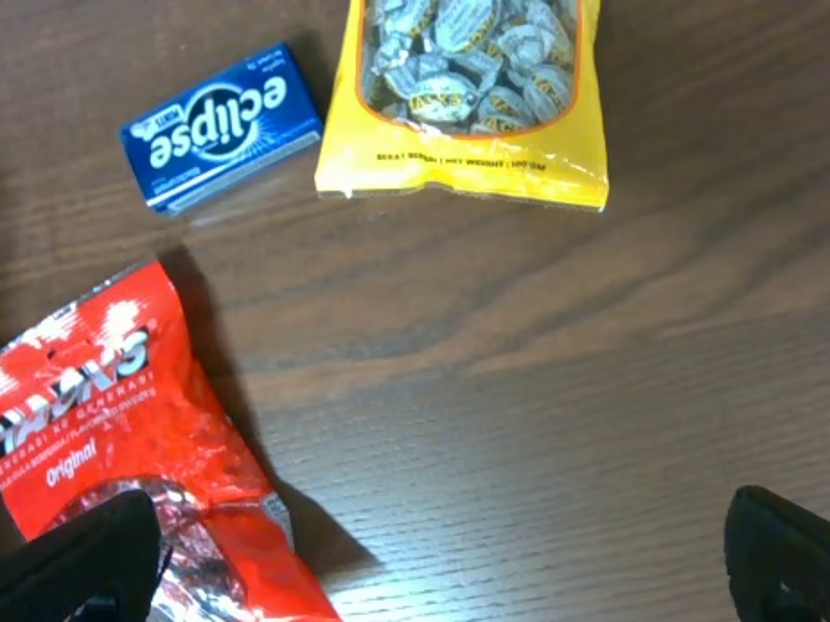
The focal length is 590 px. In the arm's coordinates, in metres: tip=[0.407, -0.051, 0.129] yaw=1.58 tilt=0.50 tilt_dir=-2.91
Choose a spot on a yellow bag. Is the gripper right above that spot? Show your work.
Yellow bag: at (466, 90)
Spot straight below the gripper: (476, 427)
Gap right in the image ≈ -0.003 m
Gap up in the image ≈ 0.125 m
Image right, in the arm's axes = (cos(yaw), sin(yaw)) = (cos(1.58), sin(1.58)) = (-0.009, 1.000)
Image up, in the arm's axes = (-sin(yaw), cos(yaw)) = (-1.000, -0.009)
Move = gap right × image right + gap up × image up = -0.003 × (-0.009, 1.000) + 0.125 × (-1.000, -0.009) = (-0.125, -0.004) m
New position = tip + move = (0.407, -0.051) + (-0.125, -0.004) = (0.282, -0.055) m
Length of the move = √((-0.125)² + (-0.004)²) = 0.125 m
Lined up (within 0.02 m)? 0.125 ≥ 0.02, so no
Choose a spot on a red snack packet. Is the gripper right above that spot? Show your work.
Red snack packet: at (117, 470)
Spot straight below the gripper: (476, 427)
Gap right in the image ≈ -0.133 m
Gap up in the image ≈ -0.015 m
Image right, in the arm's axes = (cos(yaw), sin(yaw)) = (cos(1.58), sin(1.58)) = (-0.009, 1.000)
Image up, in the arm's axes = (-sin(yaw), cos(yaw)) = (-1.000, -0.009)
Move = gap right × image right + gap up × image up = -0.133 × (-0.009, 1.000) + (-0.015) × (-1.000, -0.009) = (0.016, -0.133) m
New position = tip + move = (0.407, -0.051) + (0.016, -0.133) = (0.423, -0.184) m
Length of the move = √(0.016² + (-0.133)²) = 0.134 m
Lined up (within 0.02 m)? 0.134 ≥ 0.02, so no
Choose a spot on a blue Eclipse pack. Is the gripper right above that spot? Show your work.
Blue Eclipse pack: at (218, 126)
Spot straight below the gripper: (476, 427)
Gap right in the image ≈ -0.099 m
Gap up in the image ≈ 0.117 m
Image right, in the arm's axes = (cos(yaw), sin(yaw)) = (cos(1.58), sin(1.58)) = (-0.009, 1.000)
Image up, in the arm's axes = (-sin(yaw), cos(yaw)) = (-1.000, -0.009)
Move = gap right × image right + gap up × image up = -0.099 × (-0.009, 1.000) + 0.117 × (-1.000, -0.009) = (-0.116, -0.100) m
New position = tip + move = (0.407, -0.051) + (-0.116, -0.100) = (0.291, -0.151) m
Length of the move = √((-0.116)² + (-0.100)²) = 0.153 m
Lined up (within 0.02 m)? 0.153 ≥ 0.02, so no
